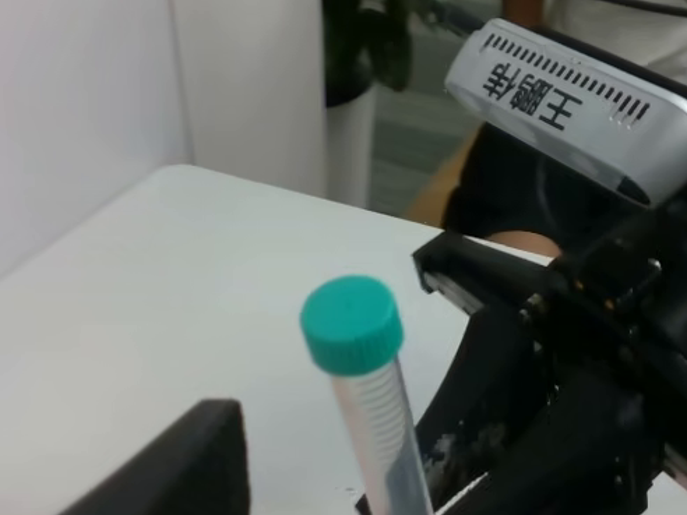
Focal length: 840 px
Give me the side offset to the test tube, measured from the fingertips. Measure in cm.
2.5 centimeters to the left

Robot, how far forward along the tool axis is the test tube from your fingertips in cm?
3.4 centimeters

